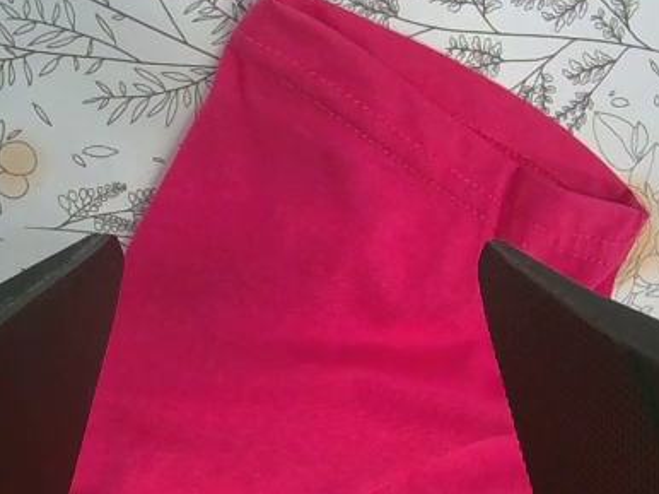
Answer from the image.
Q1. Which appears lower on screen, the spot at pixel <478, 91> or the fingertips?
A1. the fingertips

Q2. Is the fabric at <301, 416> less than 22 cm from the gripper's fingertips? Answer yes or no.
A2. yes

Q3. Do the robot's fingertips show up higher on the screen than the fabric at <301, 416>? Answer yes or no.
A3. yes

